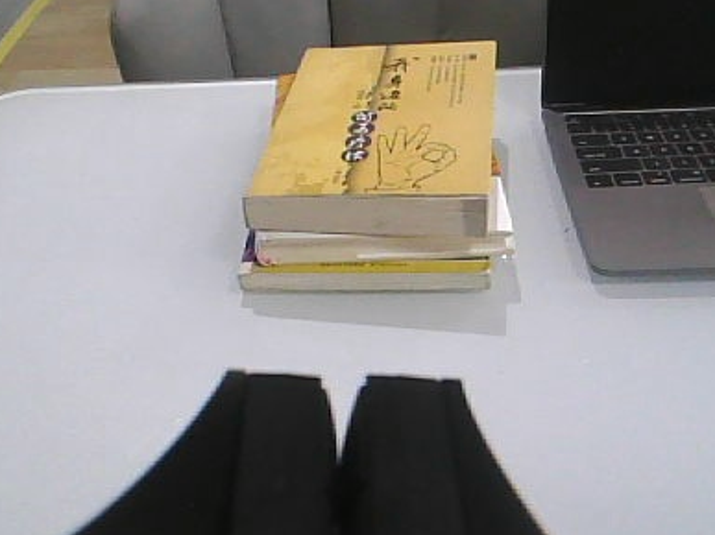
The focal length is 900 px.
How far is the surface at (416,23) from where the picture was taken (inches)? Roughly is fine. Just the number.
41
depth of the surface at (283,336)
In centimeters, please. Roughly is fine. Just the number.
52
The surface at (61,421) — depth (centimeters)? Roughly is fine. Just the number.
48
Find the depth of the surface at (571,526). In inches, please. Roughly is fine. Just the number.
16
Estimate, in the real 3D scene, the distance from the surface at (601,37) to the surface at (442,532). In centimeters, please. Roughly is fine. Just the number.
65
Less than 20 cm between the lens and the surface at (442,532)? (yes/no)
Yes
